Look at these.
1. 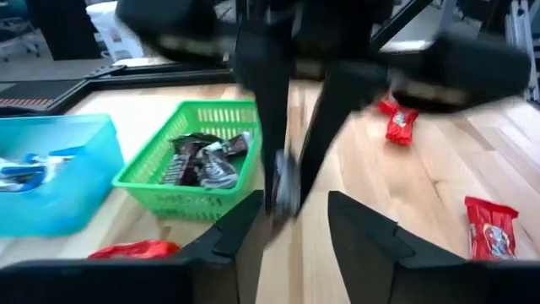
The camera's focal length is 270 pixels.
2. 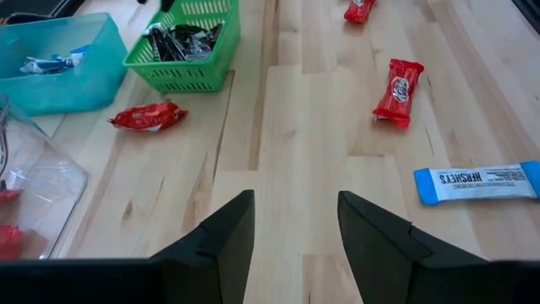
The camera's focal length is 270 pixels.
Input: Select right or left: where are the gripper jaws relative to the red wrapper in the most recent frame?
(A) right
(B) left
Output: (B) left
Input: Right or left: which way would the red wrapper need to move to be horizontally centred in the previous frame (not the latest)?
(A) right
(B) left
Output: (B) left
